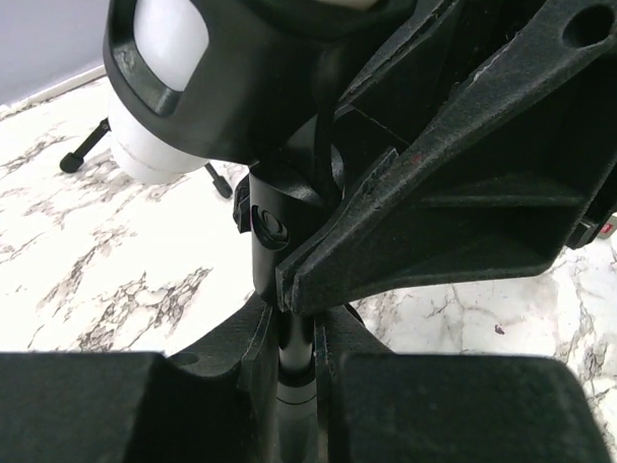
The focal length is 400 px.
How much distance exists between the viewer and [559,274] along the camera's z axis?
1.262 feet

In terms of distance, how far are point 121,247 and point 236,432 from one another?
13.35 inches

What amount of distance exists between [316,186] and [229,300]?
26.6cm

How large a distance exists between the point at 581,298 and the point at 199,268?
357 mm

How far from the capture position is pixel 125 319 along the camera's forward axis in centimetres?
31.6

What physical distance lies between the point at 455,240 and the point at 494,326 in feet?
0.908

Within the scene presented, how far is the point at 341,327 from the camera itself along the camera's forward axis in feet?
0.310

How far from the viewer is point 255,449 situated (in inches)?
3.04

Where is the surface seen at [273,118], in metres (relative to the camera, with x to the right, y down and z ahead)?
(-0.007, -0.022, 0.078)

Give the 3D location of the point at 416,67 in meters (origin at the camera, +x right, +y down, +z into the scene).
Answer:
(0.029, -0.044, 0.106)

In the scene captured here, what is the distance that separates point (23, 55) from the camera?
487 mm

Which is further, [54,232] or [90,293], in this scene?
[54,232]

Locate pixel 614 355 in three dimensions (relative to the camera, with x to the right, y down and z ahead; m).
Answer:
(0.263, 0.107, 0.332)

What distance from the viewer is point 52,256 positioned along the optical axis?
1.142 feet

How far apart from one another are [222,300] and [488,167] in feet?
0.913

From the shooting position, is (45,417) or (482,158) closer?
(45,417)

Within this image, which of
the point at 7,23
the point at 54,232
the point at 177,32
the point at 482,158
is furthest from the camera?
the point at 7,23

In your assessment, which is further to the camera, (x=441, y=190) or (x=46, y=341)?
(x=46, y=341)

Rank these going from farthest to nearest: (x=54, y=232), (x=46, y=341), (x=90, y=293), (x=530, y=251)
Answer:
(x=54, y=232)
(x=90, y=293)
(x=46, y=341)
(x=530, y=251)

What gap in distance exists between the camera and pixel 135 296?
330 mm

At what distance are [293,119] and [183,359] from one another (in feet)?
0.163

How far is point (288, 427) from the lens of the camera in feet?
0.421

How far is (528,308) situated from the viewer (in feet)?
1.166
